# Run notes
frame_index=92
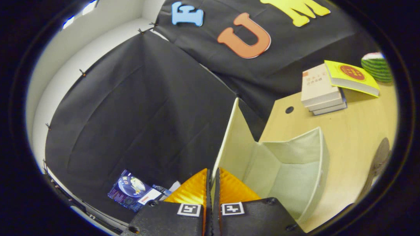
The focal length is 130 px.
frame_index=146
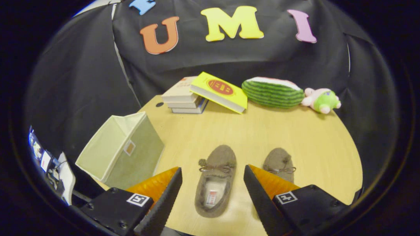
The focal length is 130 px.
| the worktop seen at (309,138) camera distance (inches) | 14.0 |
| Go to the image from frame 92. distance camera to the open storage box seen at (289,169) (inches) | 13.6 |
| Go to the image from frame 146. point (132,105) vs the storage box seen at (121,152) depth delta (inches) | 30.2 |
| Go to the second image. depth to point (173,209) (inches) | 9.3 |
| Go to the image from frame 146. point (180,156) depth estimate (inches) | 15.8 |
